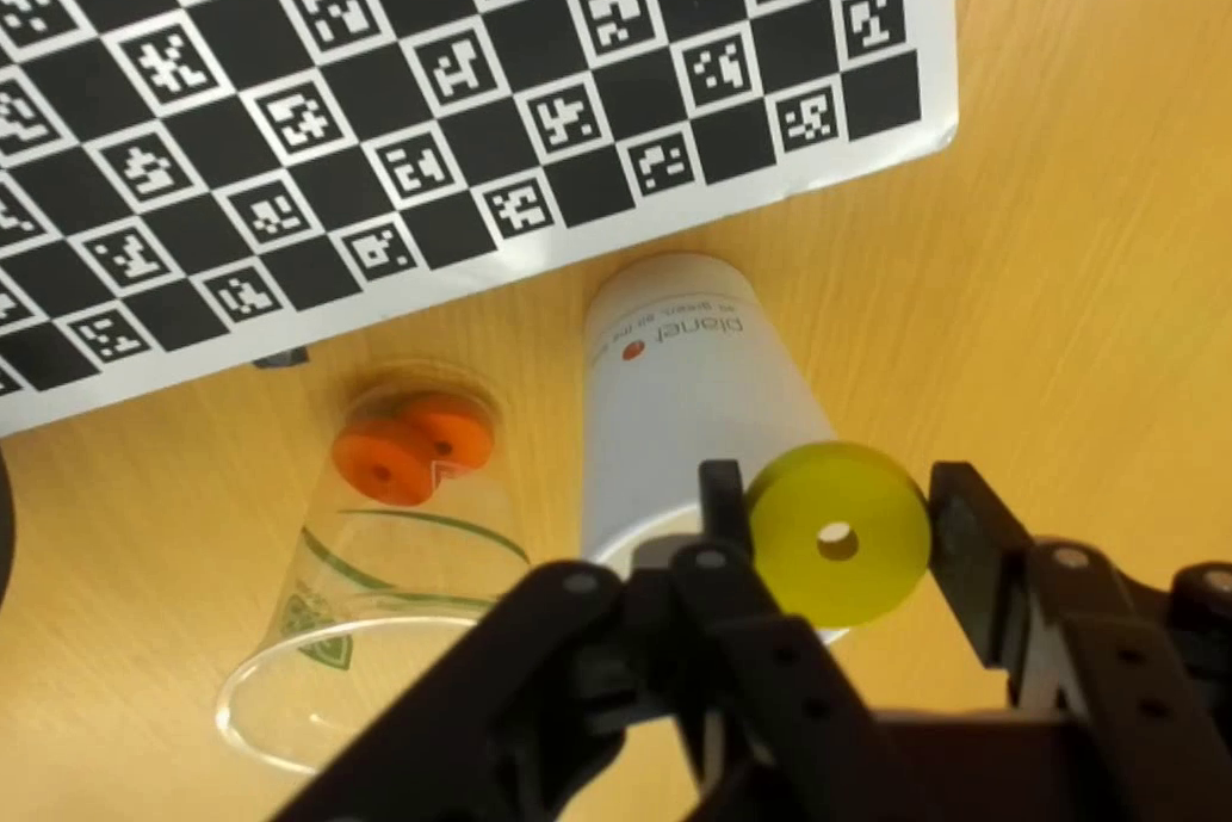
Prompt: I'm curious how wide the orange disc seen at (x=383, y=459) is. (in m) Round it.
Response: 0.03 m

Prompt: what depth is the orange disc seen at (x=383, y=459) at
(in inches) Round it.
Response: 11 in

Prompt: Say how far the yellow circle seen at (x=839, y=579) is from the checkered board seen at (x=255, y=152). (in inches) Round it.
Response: 7 in

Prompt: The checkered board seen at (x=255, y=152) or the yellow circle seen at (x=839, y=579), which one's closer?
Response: the yellow circle

